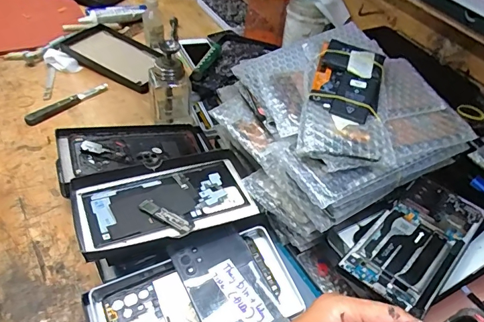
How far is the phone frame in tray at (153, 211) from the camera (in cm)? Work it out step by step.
Opposite edges: (73, 223), (246, 188)
Physical size ≈ 18.7 cm
Apparent size = √((246 - 73)² + (223 - 188)²) = 177 px
Focal length ≈ 410 px
Distance = focal length · physical size / apparent size = 410 · 18.7 / 177 = 43.3 cm
